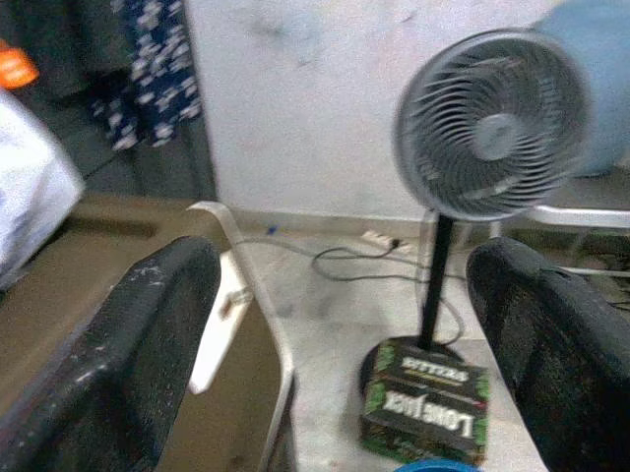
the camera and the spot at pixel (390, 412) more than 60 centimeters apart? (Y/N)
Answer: Y.
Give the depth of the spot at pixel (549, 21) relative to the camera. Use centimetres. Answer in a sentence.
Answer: The depth of the spot at pixel (549, 21) is 105.3 centimeters.
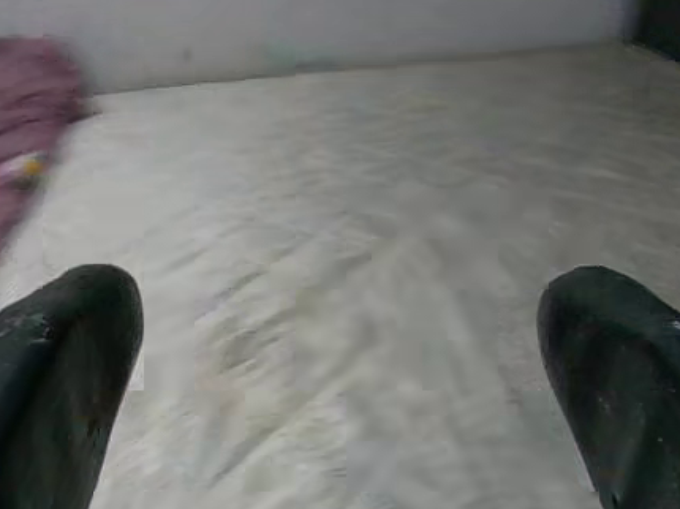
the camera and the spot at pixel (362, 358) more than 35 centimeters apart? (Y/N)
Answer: Y.
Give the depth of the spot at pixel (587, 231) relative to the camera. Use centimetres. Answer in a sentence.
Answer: The depth of the spot at pixel (587, 231) is 85.0 centimeters.
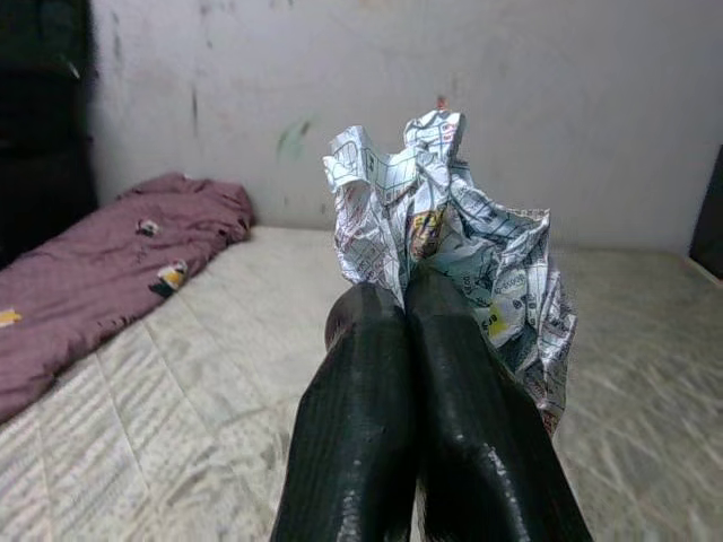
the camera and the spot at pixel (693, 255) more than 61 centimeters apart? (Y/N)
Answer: Y.
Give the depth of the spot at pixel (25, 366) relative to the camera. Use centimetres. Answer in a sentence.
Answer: The depth of the spot at pixel (25, 366) is 74.1 centimeters.
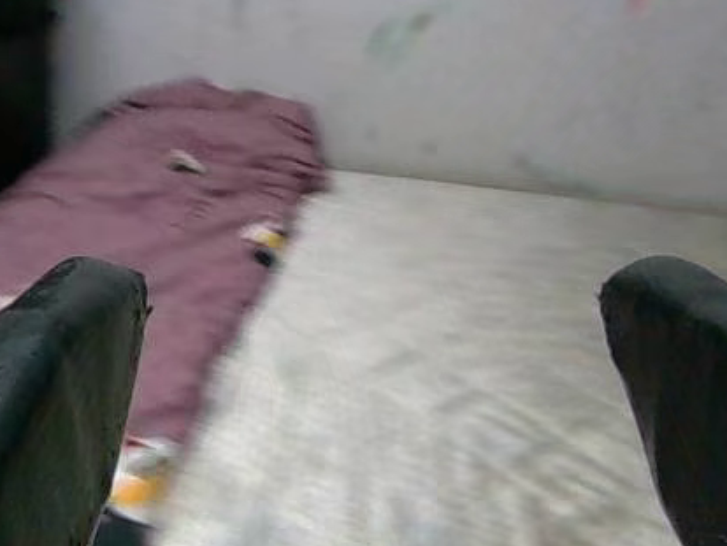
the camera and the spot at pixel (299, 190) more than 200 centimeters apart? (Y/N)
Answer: N.
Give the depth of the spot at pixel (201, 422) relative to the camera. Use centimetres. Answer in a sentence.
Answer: The depth of the spot at pixel (201, 422) is 68.2 centimeters.
